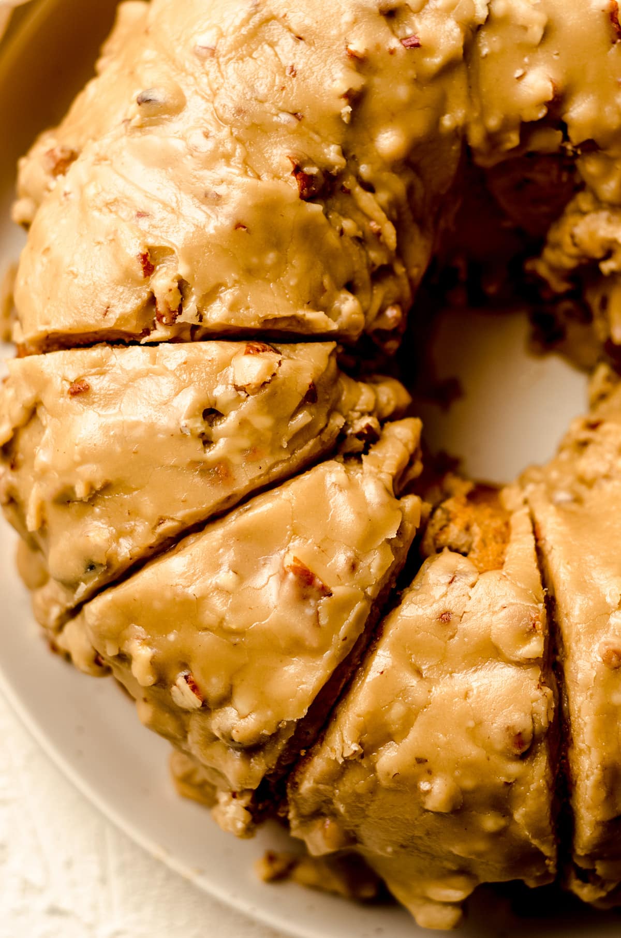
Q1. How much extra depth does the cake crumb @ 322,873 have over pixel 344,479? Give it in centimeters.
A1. 4.8

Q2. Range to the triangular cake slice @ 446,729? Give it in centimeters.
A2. 28.0

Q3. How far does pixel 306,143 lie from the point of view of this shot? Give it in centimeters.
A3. 28.8

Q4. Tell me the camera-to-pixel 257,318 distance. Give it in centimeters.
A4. 28.4

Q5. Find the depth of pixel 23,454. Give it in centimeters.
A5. 29.4

